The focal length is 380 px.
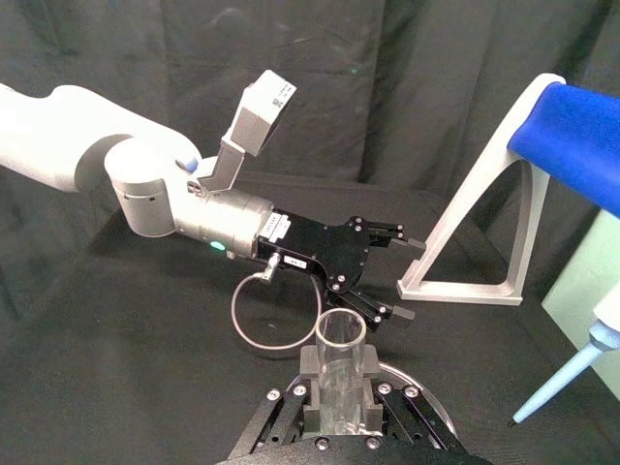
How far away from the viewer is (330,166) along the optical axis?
78.9cm

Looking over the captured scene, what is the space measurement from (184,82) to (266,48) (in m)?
0.170

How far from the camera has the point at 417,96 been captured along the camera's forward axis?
0.714 meters

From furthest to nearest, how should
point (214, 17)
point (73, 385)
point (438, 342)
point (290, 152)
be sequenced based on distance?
point (290, 152) → point (214, 17) → point (438, 342) → point (73, 385)

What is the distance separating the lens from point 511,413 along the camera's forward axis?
368 millimetres

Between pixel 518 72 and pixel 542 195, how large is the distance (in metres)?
0.376

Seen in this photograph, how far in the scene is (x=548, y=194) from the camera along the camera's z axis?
30.90 inches

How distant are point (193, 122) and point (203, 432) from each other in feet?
1.975

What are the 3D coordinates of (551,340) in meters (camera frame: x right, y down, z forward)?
(0.295, 0.131, 0.460)

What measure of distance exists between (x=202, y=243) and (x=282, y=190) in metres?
0.236

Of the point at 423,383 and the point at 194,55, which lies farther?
the point at 194,55

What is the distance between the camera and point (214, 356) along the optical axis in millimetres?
372

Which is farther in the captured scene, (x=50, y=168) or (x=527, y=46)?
(x=527, y=46)

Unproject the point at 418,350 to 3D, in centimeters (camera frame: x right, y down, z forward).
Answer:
(12.2, 13.1, 42.4)

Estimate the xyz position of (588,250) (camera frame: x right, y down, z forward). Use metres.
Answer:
(0.580, 0.036, 0.786)

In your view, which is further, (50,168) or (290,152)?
(290,152)

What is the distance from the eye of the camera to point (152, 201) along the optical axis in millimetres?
345

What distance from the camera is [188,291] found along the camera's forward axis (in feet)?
1.462

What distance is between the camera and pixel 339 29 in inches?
25.59

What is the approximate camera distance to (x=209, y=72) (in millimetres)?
699

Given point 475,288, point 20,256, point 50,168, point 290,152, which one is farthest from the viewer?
point 20,256

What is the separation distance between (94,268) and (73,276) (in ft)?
0.079

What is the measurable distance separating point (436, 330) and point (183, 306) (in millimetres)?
294
